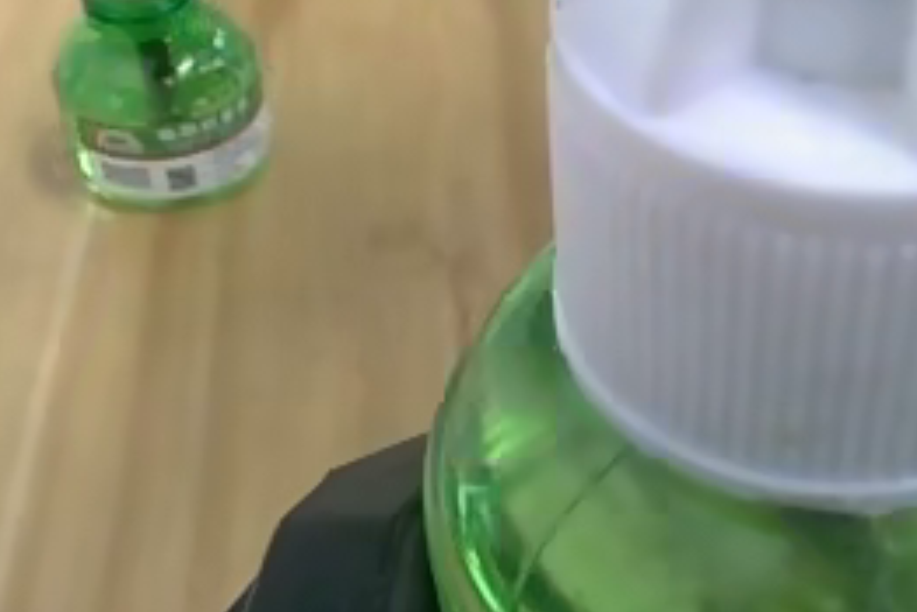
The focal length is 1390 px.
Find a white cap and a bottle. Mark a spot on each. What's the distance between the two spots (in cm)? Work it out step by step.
White cap: at (866, 33), depth: about 5.6 cm
Bottle: at (159, 85), depth: about 27.2 cm
Gap in the image plane: about 11.5 cm
Depth gap = 27.2 - 5.6 = 21.6 cm
Distance = sqrt(gap in the image plane^2 + depth gap^2) = sqrt(11.5^2 + 21.6^2) = 24.5 cm
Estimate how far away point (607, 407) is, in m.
0.064
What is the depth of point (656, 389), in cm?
6.1
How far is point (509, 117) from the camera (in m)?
0.310
